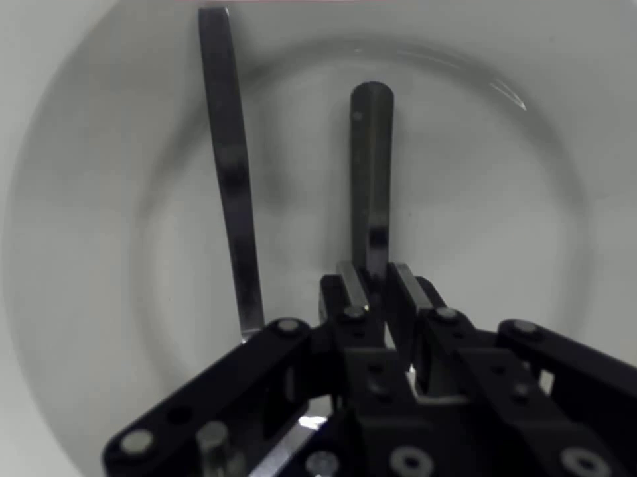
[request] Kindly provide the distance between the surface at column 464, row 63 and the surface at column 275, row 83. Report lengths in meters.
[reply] About 0.072 meters
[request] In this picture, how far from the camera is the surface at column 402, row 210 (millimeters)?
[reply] About 185 millimeters
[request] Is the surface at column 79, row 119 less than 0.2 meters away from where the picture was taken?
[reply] Yes
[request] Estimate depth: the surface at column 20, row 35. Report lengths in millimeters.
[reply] About 163 millimeters
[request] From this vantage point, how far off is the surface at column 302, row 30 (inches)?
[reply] About 6.6 inches
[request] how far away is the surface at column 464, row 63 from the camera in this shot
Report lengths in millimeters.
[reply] About 178 millimeters
